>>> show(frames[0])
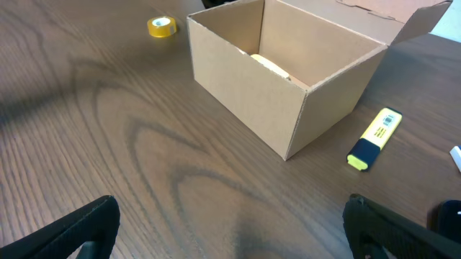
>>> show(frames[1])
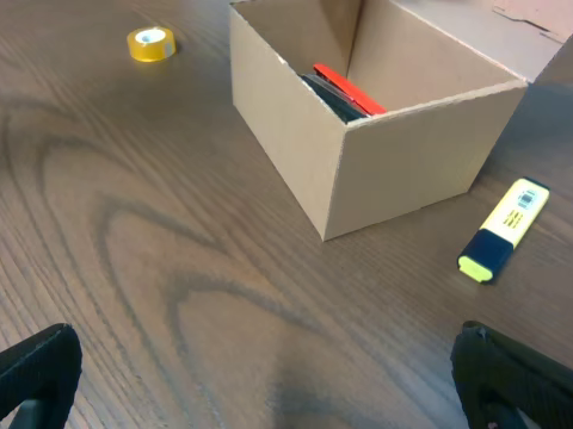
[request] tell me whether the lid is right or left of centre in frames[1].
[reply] right
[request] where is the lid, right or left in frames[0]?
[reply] right
